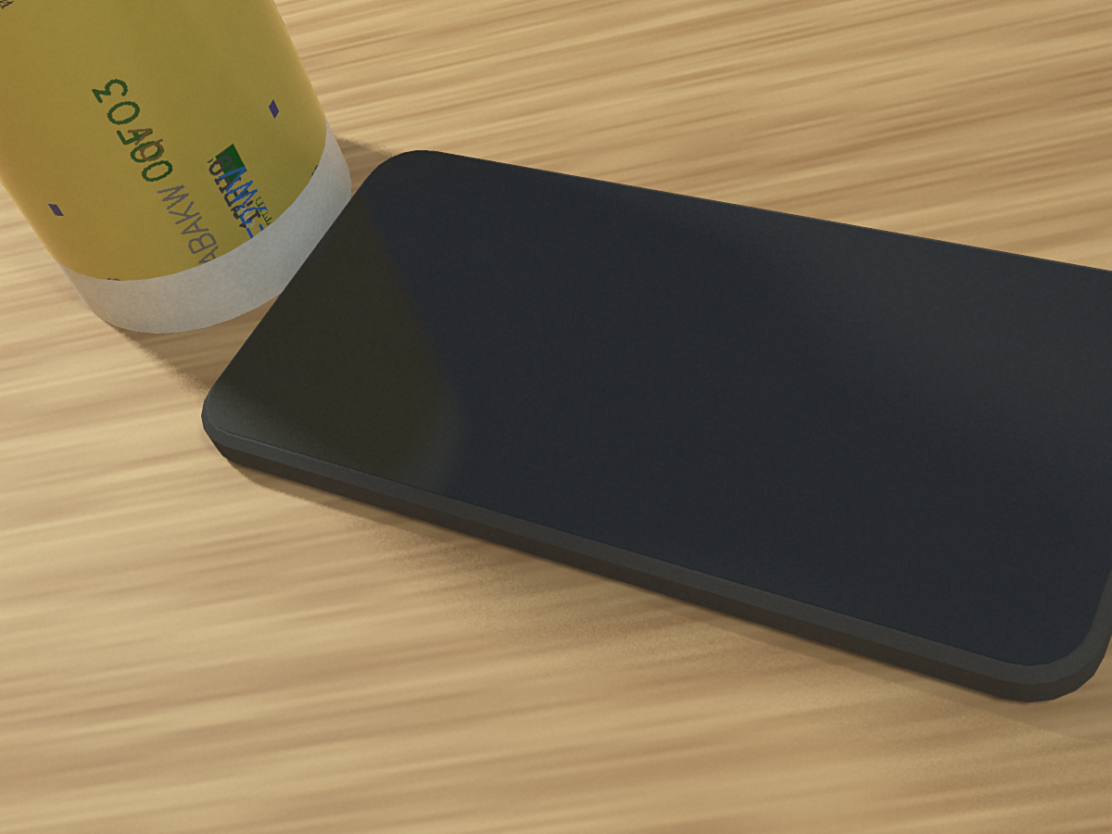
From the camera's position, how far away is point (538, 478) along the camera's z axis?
0.815ft

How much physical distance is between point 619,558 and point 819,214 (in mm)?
82

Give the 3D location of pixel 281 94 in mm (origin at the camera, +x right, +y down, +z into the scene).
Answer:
(-50, -58, 285)

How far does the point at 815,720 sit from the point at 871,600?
19mm

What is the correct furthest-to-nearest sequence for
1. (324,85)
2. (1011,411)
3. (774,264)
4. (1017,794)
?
(324,85)
(774,264)
(1011,411)
(1017,794)

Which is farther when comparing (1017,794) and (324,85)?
(324,85)

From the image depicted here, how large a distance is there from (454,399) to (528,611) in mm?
40

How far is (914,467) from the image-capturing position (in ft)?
0.764

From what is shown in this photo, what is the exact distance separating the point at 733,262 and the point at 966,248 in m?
0.038

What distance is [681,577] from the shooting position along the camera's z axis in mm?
232

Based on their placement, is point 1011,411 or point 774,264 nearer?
point 1011,411

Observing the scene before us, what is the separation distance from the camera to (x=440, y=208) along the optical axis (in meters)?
0.294

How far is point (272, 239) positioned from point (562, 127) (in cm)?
6.2

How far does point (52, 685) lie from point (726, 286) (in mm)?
129

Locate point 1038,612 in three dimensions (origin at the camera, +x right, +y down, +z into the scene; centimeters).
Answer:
(6.5, 2.7, 21.3)

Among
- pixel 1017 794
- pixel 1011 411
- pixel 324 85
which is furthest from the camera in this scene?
pixel 324 85

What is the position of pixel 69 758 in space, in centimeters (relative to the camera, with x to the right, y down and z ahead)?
(-7.6, 5.3, 24.6)

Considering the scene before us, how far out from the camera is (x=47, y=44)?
25.0 cm

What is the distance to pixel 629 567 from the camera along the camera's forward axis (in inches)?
9.28

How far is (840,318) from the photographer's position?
25.4 centimetres

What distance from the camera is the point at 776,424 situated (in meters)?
0.244

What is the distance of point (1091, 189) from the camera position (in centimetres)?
27.0
